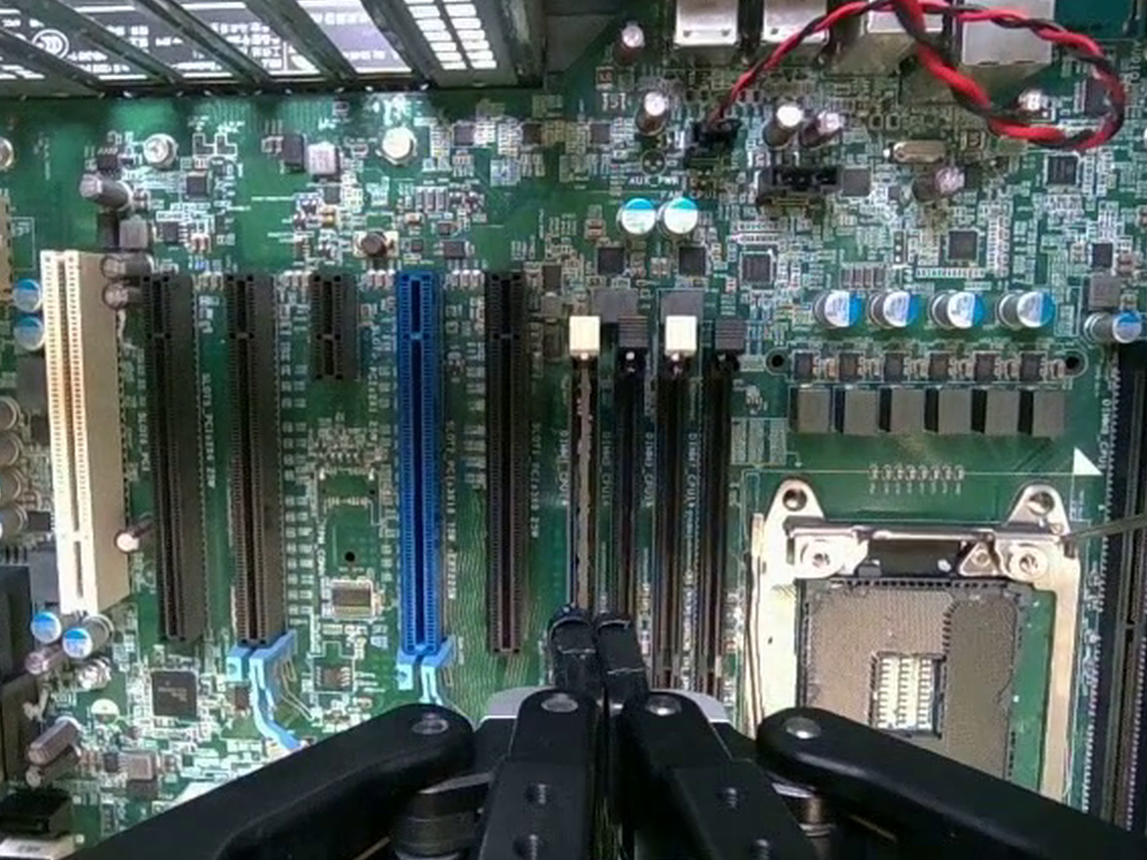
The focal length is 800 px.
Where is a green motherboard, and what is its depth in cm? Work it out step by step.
Position in the image: (373, 258)
Edges: (124, 474), (1113, 379)
Apparent size = √((1113 − 124)² + (474 − 379)²) = 994 px
Physical size ≈ 23.7 cm
Depth = focal length × physical size ÷ apparent size = 800 × 23.7 ÷ 994 = 19.1 cm
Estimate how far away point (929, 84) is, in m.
0.175
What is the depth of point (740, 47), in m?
0.175
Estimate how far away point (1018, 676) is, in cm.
18.7
